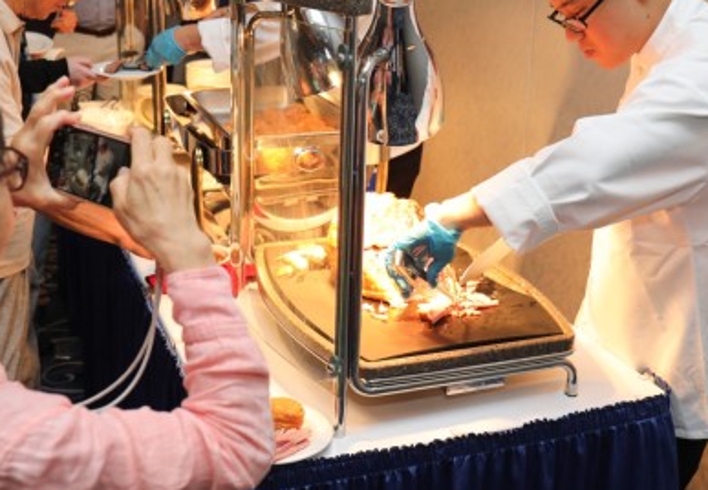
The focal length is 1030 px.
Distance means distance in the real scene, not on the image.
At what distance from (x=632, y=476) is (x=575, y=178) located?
406 millimetres

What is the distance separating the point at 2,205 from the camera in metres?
0.75

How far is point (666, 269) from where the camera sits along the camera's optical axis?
1.44m

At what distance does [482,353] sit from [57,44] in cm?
236

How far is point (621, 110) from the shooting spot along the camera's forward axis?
1349mm

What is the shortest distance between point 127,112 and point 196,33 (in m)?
0.27

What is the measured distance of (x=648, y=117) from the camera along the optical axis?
50.9 inches

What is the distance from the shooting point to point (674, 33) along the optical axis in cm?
140

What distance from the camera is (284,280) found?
149 centimetres

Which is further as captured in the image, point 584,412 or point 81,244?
point 81,244

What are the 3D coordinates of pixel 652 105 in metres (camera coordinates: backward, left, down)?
(-1.30, -0.37, -0.18)

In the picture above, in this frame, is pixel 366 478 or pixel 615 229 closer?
pixel 366 478

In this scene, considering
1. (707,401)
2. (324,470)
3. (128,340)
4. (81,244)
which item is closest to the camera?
(324,470)

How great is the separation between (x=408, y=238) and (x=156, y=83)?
1.11 meters

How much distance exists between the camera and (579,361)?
1.49 meters

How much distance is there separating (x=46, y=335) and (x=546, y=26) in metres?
1.68

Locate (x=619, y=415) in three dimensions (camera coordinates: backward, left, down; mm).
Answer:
(-1358, -338, 218)

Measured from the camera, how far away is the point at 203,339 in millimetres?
806

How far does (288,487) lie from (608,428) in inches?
16.9

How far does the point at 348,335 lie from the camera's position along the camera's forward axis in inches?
47.2

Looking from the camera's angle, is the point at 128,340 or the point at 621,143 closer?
the point at 621,143

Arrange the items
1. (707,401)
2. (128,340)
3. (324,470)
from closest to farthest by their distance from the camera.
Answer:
(324,470)
(707,401)
(128,340)

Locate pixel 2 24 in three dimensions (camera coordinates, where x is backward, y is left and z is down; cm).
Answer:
(-164, 57, -36)
